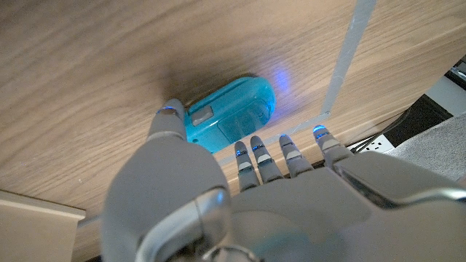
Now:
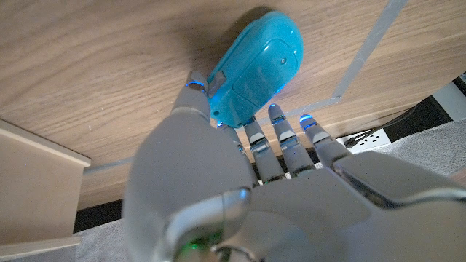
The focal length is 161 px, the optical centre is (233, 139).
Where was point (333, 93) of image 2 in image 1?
[320, 110]
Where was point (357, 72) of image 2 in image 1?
[339, 88]
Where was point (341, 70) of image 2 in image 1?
[322, 89]
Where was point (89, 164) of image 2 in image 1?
[83, 216]
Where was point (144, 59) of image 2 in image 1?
[123, 111]
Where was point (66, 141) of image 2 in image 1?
[58, 197]
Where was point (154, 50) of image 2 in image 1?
[132, 102]
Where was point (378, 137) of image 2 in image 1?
[379, 143]
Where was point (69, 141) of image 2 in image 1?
[61, 197]
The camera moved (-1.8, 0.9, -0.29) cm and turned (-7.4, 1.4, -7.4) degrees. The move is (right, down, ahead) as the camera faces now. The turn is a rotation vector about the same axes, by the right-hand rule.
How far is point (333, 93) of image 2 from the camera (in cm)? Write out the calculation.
Match in image 1: (320, 110)
Lens distortion: small
With the camera's turn undone = (320, 110) rotated by (7.4, -1.4, 7.4) degrees = (322, 100)
Parallax in x = 322 - 333 = -11 px
Pixels from centre = 322 - 233 = 89 px
Depth = (focal length · move right - pixels from centre · move ahead) / parallax = (161 · (-1.8) - 89 · (-0.29)) / (-11) = (-289.8 - (-25.81)) / (-11) = -263.99 / (-11) = 24.0 cm
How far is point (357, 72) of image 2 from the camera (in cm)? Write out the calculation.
Match in image 1: (339, 88)
Lens distortion: small, but non-square pixels can throw off triangulation
Estimated depth ≈ 20.0 cm
